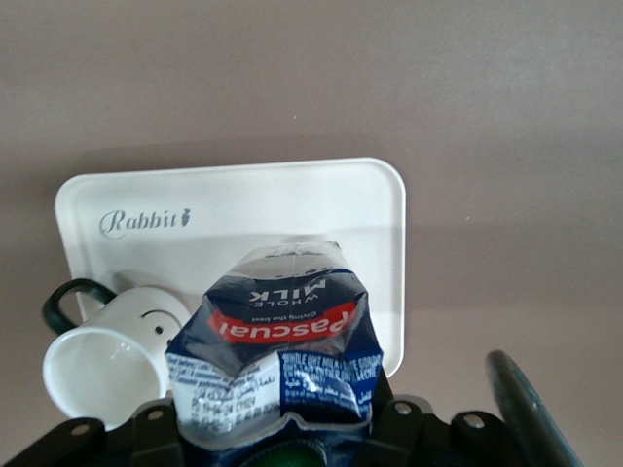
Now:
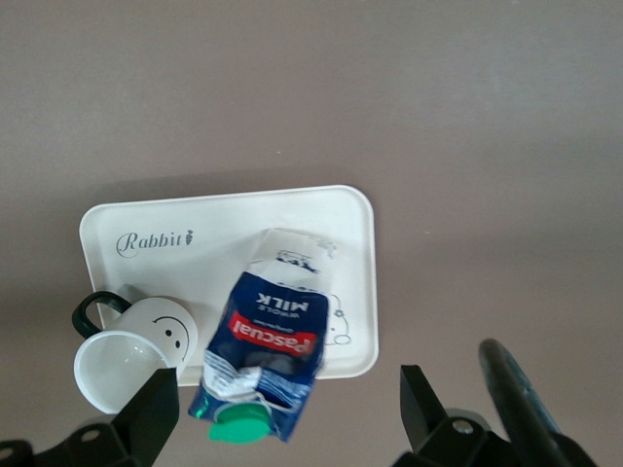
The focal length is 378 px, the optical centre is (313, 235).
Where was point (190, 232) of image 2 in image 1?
[187, 210]
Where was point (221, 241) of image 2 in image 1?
[223, 222]
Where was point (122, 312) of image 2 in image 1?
[105, 303]
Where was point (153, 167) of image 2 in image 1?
[143, 132]
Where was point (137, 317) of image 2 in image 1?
[122, 311]
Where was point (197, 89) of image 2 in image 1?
[197, 35]
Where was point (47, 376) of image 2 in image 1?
[19, 374]
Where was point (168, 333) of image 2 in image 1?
[159, 330]
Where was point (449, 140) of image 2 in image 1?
[500, 106]
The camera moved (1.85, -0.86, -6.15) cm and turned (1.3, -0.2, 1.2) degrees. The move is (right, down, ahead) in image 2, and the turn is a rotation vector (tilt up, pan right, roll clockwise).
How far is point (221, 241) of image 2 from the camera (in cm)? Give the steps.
Same point in image 1: (223, 222)
Lens distortion: small
With the camera's turn undone = (223, 222) rotated by (-1.3, 0.2, -1.2) degrees = (224, 232)
Disparity in y = 232 − 241 = -9 px, too small to triangulate
Estimated depth ≈ 40.1 cm
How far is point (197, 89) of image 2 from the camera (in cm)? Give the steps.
Same point in image 1: (197, 35)
Lens distortion: small
With the camera's turn undone = (197, 35) rotated by (-1.3, 0.2, -1.2) degrees = (196, 48)
Disparity in y = 48 − 89 = -41 px
Pixels from centre = 48 − 235 = -187 px
Depth = (focal length × move down − pixels from centre × move ahead) / disparity = (378 × (-0.86) − (-187) × (-6.15)) / (-41) = (-325.08 − 1150.05) / (-41) = -1475.13 / (-41) = 36.0 cm
